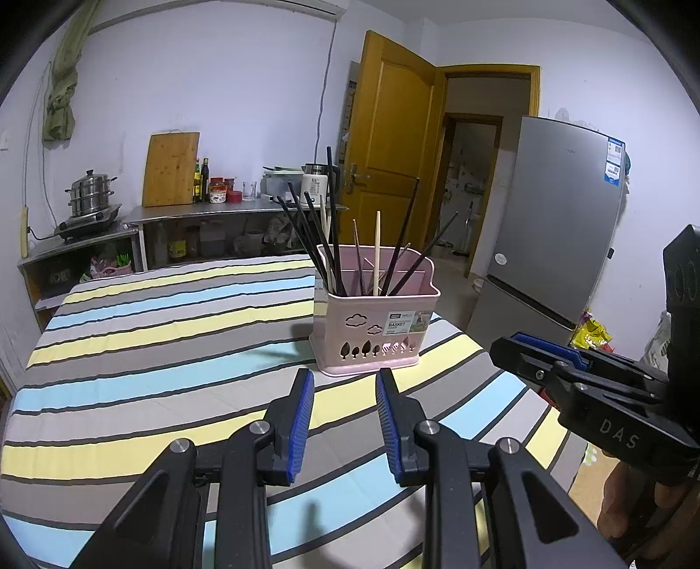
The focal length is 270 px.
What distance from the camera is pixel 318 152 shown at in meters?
1.649

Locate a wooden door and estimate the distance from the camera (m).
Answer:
(394,153), 1.577 m

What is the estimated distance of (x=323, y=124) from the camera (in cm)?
155.8

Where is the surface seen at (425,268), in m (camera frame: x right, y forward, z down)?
(0.108, 0.356, -0.051)

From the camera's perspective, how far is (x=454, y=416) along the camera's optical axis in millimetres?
286

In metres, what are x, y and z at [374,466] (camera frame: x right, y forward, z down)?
(0.027, 0.223, 0.152)

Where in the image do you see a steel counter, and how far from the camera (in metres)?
(236,208), 1.175 metres

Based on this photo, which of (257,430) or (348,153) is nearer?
(257,430)

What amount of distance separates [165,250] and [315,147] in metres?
1.188

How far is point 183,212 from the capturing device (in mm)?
1047

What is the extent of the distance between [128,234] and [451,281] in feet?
9.332

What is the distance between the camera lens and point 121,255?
90.3 cm

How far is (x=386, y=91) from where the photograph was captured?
129.0cm

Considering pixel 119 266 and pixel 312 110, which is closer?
pixel 119 266

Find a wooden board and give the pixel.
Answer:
(171, 169)

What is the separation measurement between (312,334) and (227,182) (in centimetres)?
144.0

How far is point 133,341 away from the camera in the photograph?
0.307 meters

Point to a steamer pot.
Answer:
[90, 195]

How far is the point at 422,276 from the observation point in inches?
14.16

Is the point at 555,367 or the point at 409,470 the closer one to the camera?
the point at 409,470

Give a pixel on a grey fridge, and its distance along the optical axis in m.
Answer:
(560,219), 0.752 m

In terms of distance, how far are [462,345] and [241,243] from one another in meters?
1.470
